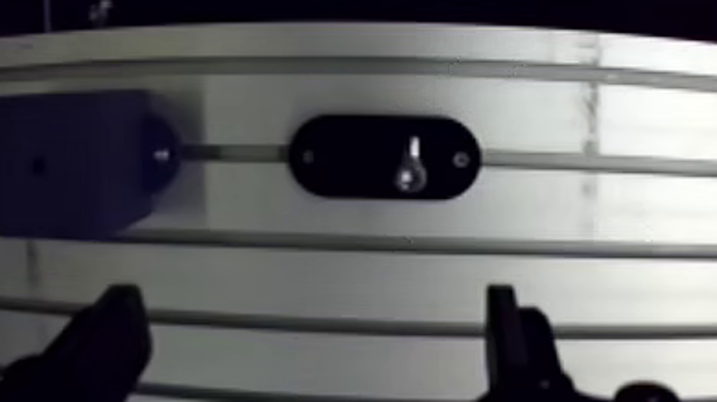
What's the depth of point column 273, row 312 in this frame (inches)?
The depth is 16.3 in.
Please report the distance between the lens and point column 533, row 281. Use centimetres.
It's 39.5 cm away.
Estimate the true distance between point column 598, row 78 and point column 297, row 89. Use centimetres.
16.9 cm or so.
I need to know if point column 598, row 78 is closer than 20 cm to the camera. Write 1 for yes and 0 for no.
0
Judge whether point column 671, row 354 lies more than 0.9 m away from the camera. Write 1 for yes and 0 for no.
0
